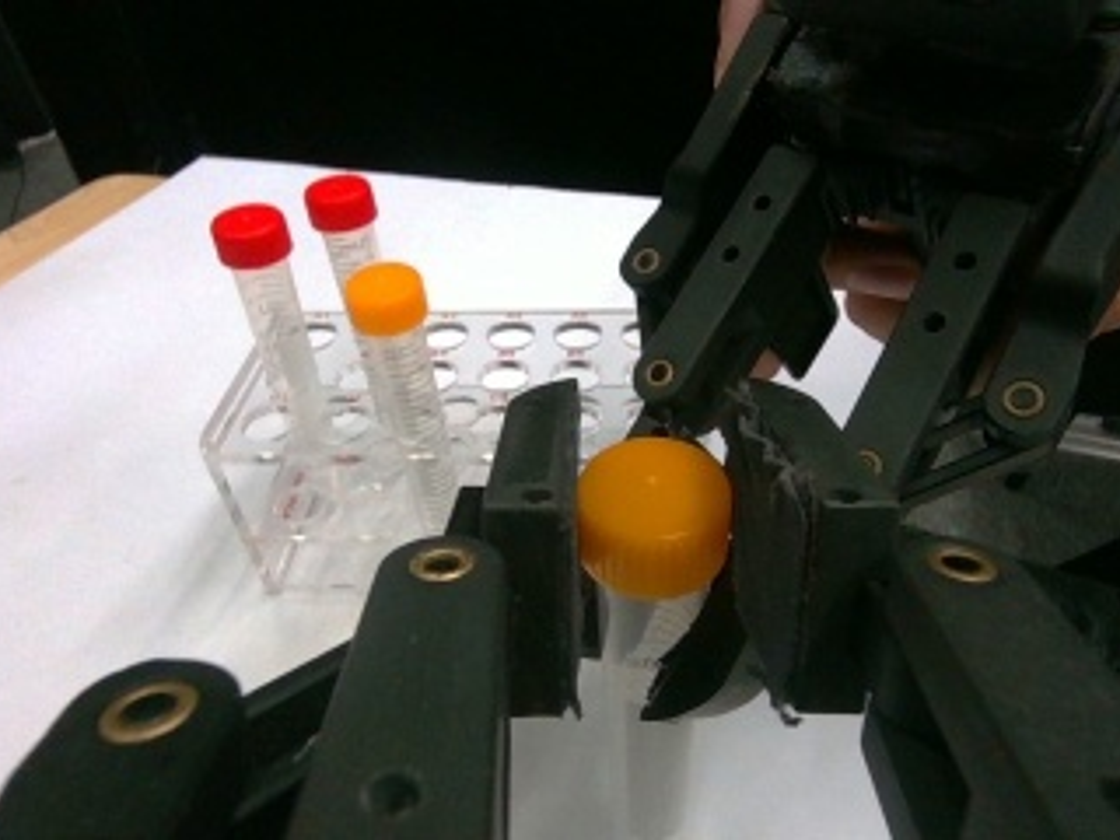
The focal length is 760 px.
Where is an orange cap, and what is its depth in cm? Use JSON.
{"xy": [652, 481], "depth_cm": 10.3}
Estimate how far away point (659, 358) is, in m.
0.132
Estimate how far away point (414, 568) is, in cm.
7.0
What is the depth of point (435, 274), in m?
0.443
